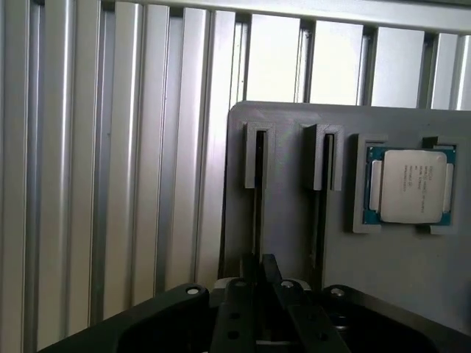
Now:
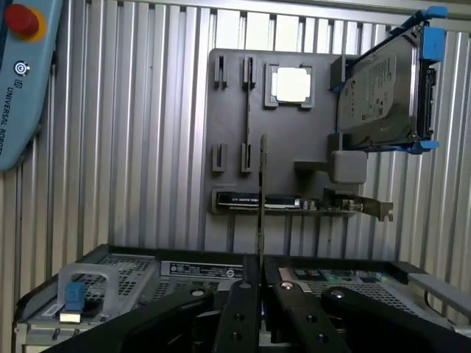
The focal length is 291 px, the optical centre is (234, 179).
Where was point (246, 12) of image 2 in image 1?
[314, 19]
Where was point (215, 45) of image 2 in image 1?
[245, 88]
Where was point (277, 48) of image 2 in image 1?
[374, 99]
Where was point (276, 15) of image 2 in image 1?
[376, 26]
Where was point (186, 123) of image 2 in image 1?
[180, 254]
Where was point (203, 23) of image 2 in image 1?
[220, 40]
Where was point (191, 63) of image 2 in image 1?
[193, 128]
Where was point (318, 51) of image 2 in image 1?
[458, 104]
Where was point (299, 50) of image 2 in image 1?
[418, 102]
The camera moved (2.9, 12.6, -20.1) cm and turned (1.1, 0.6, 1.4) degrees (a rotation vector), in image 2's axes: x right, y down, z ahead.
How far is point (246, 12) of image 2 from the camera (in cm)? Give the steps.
Same point in image 1: (314, 19)
Lens distortion: small
Without the rotation = (314, 19) rotated by (-1.1, -0.6, -1.4) degrees = (306, 25)
Disparity in x = 306 - 246 = 60 px
Pixels from centre = 306 - 234 = 72 px
Depth = (focal length * move right - pixels from centre * move ahead) / disparity = (291 * 2.9 - 72 * (-20.1)) / 60 = (843.9 - (-1447.2)) / 60 = 2291.1 / 60 = 38.2 cm
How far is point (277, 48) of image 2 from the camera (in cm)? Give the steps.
Same point in image 1: (374, 99)
Lens distortion: small
Without the rotation = (374, 99) rotated by (-1.1, -0.6, -1.4) degrees = (368, 102)
Disparity in x = 368 - 277 = 91 px
Pixels from centre = 368 - 234 = 134 px
Depth = (focal length * move right - pixels from centre * move ahead) / disparity = (291 * 2.9 - 134 * (-20.1)) / 91 = (843.9 - (-2693.4)) / 91 = 3537.3 / 91 = 38.9 cm
